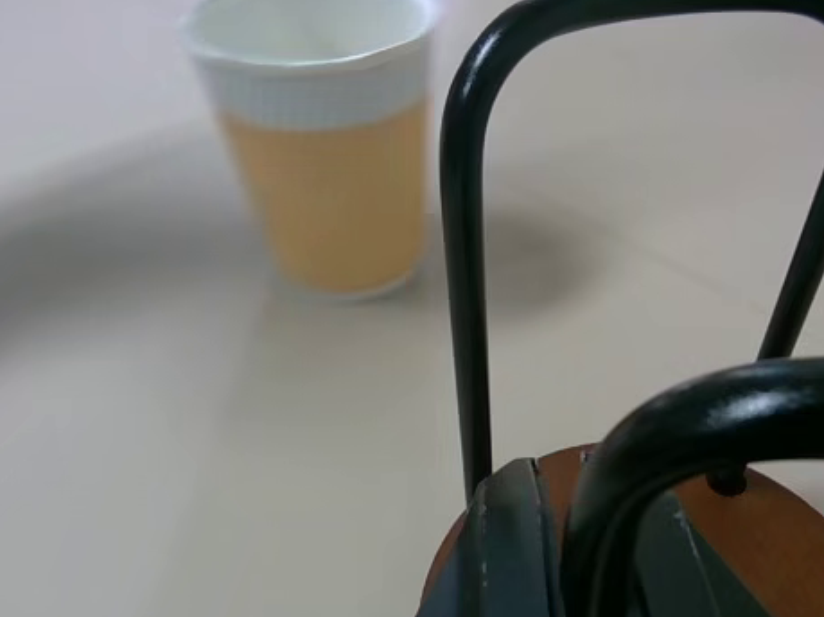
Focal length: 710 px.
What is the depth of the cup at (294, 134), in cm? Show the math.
Real span ≈ 6.3 cm
Endpoints: (222, 132), (427, 140)
Apparent span = sqrt((427 - 222)^2 + (140 - 132)^2) = 205 px
Distance from the camera = focal length * real span / apparent span = 710 * 6.3 / 205 = 21.8 cm
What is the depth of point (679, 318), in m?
0.244
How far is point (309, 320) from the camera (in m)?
0.245
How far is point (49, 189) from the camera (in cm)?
30.4
